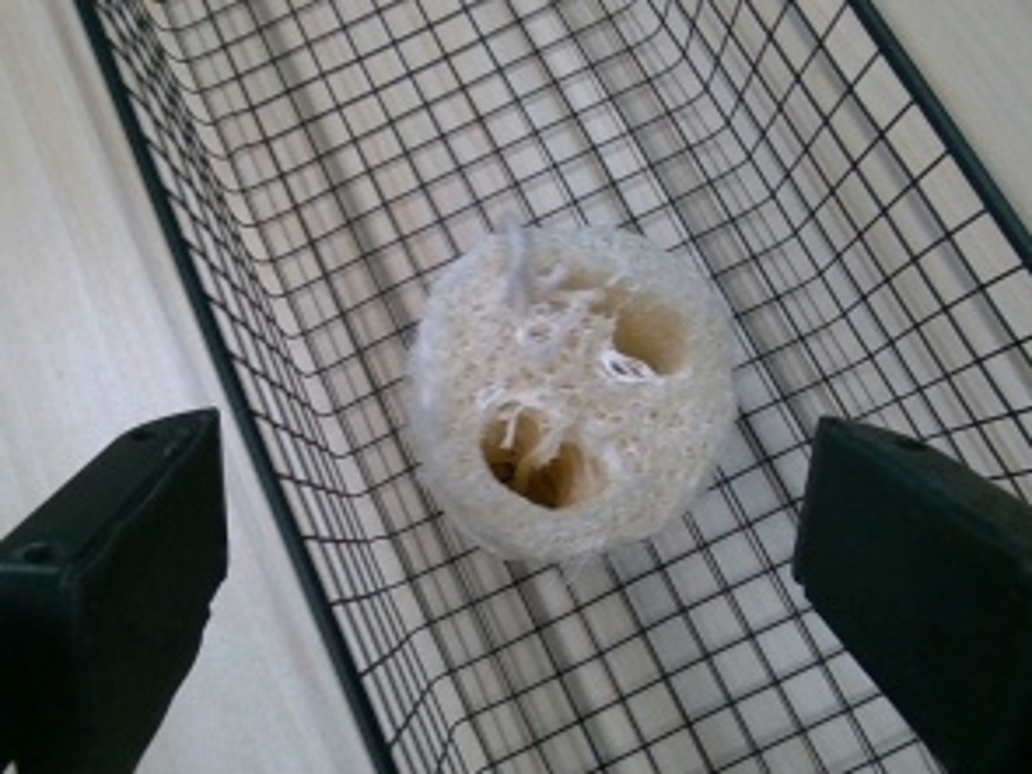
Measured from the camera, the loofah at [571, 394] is 13.8 centimeters away.
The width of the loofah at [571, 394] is 6.0 centimeters.
